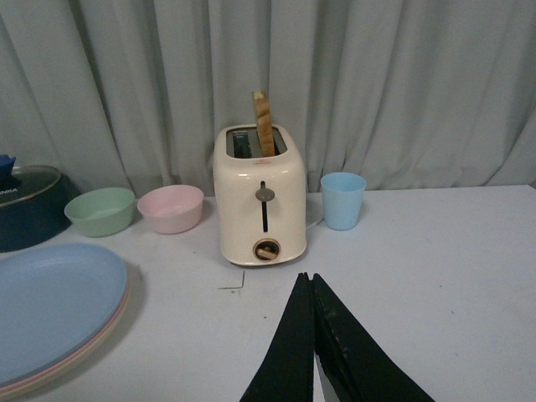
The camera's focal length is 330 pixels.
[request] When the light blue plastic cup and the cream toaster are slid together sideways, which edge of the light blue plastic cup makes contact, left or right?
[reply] Left
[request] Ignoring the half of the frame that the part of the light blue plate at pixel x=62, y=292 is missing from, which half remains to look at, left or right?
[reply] Left
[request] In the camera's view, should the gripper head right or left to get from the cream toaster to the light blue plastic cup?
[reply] Right
